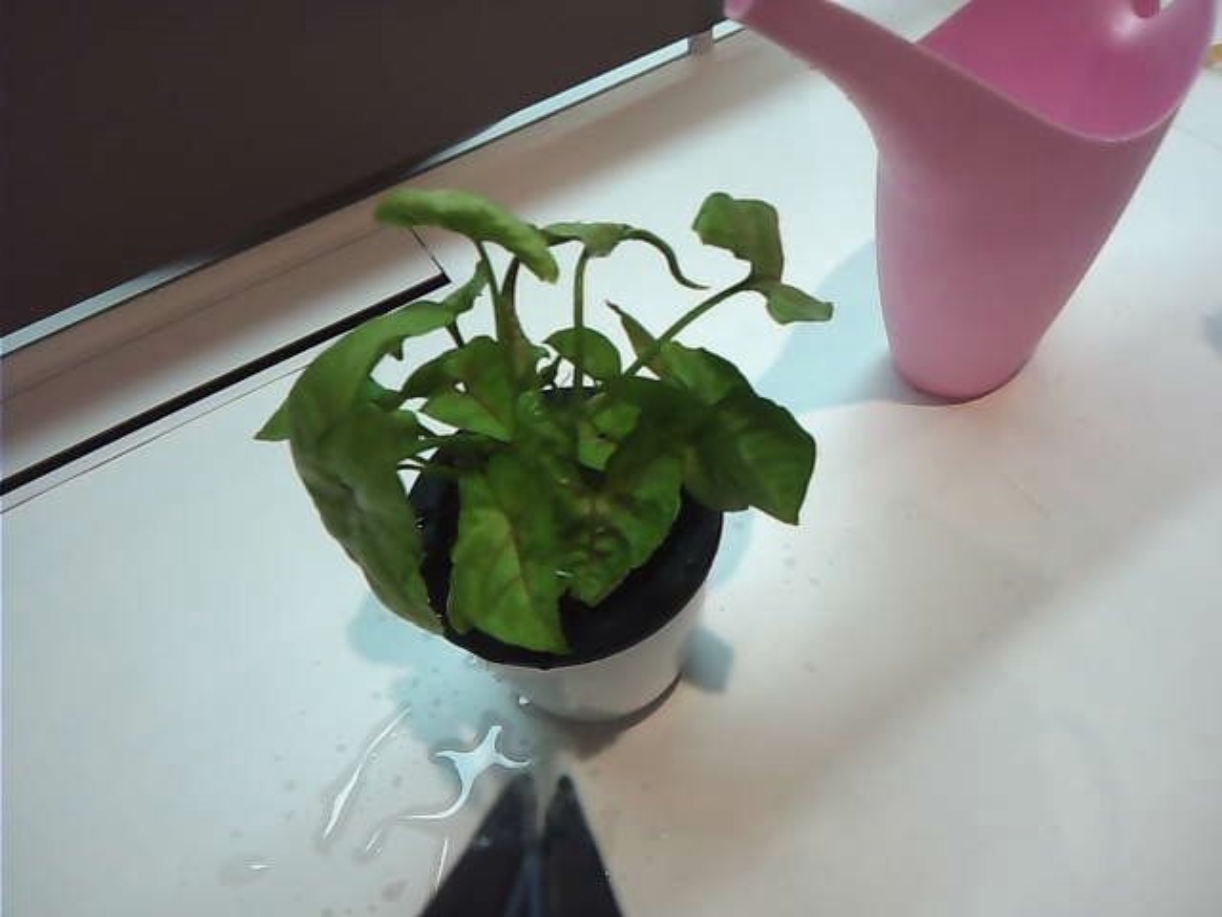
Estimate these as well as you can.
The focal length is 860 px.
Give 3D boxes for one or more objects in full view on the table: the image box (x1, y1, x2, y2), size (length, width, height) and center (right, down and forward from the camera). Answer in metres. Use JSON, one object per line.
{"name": "green potted plant", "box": [258, 189, 831, 718], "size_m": [0.351, 0.174, 0.271], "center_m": [-0.067, -0.042, 0.400]}

